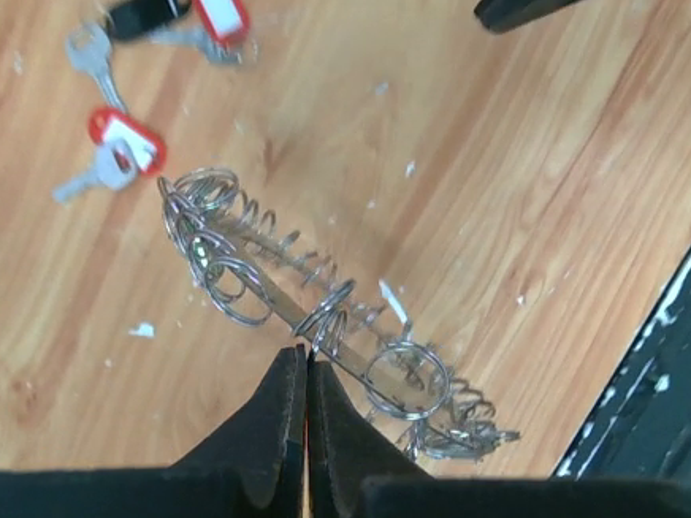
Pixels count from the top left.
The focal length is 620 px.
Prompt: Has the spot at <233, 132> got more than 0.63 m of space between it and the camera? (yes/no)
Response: no

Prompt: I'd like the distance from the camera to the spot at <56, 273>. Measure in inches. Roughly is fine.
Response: 13 in

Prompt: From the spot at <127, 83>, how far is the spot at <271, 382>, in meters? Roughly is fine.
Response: 0.26 m

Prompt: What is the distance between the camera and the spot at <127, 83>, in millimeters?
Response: 324 mm

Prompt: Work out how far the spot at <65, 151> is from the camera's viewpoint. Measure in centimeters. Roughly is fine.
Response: 33 cm

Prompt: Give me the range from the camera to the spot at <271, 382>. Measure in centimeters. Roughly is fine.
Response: 12 cm

